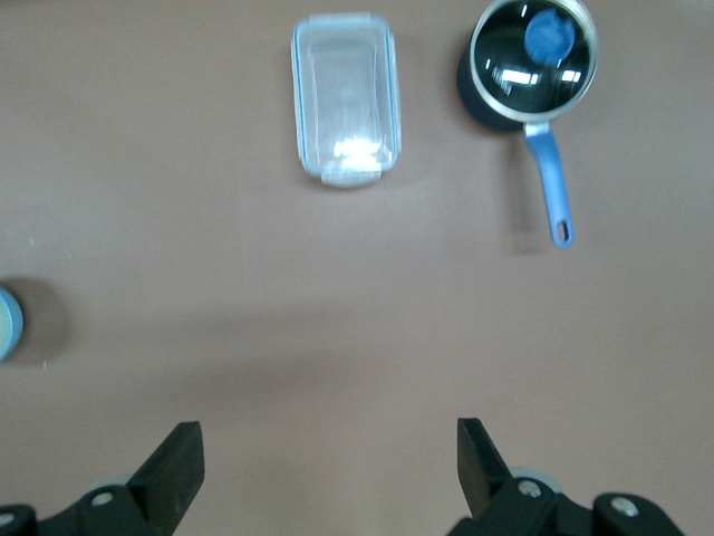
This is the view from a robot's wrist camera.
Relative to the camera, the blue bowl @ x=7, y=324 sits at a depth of 0.593 m.
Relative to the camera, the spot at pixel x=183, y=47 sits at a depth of 0.632 m.
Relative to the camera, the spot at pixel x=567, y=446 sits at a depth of 0.692 m.
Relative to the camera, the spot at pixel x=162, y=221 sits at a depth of 0.648 m.
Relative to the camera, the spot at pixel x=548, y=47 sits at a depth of 0.564 m.
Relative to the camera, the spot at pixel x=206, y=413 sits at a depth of 0.670 m.
